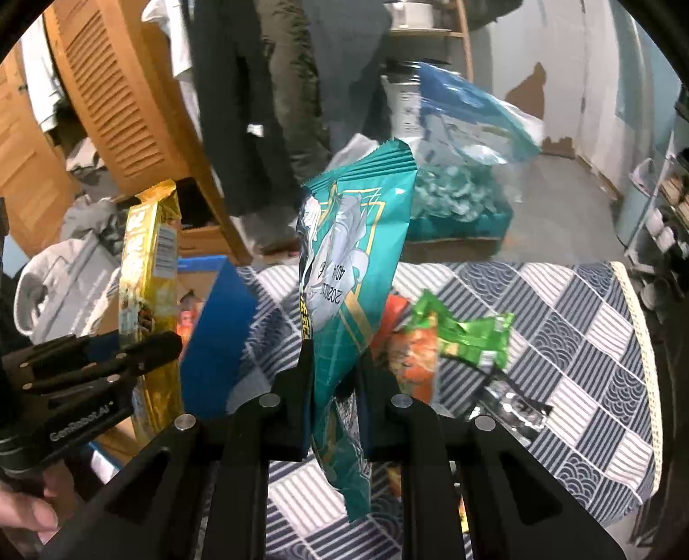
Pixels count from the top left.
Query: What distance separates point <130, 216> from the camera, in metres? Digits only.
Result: 0.148
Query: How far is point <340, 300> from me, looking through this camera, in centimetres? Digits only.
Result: 9.0
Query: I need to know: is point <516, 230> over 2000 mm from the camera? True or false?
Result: False
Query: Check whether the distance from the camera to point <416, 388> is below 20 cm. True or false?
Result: False
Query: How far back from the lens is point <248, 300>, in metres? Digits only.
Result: 0.390
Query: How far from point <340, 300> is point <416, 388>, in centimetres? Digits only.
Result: 19.5
